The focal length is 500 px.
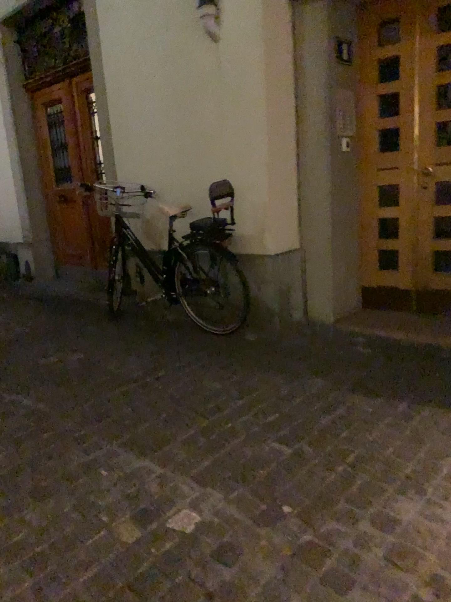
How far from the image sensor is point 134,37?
3.85m

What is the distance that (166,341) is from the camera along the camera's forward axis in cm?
354

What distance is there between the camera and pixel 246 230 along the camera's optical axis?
346cm

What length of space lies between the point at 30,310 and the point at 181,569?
354 cm

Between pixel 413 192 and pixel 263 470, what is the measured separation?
2308 mm

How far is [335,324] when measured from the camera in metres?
3.52

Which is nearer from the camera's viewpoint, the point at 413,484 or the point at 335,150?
the point at 413,484

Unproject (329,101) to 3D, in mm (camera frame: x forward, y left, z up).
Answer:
(3312, -696, 1287)

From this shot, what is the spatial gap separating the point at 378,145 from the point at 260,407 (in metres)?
2.10

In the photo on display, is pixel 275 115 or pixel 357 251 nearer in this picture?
pixel 275 115

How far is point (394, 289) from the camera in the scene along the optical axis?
12.1ft

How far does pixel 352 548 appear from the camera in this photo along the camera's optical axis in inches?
62.4

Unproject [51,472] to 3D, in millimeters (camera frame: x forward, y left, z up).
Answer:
(2084, 725, -747)

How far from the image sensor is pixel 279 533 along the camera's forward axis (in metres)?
1.66

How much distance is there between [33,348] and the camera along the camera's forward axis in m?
3.58

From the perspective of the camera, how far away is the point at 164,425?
94.3 inches

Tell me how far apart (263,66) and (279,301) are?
5.01 feet

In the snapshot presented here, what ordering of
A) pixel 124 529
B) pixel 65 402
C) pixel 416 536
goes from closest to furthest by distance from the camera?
pixel 416 536 → pixel 124 529 → pixel 65 402

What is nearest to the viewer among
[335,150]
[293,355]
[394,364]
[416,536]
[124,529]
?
[416,536]

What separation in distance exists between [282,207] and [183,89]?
3.81ft

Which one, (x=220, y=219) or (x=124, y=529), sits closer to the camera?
(x=124, y=529)

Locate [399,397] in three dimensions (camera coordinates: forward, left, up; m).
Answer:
(2.53, -0.89, -0.52)

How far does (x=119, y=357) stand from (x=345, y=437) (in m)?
1.66
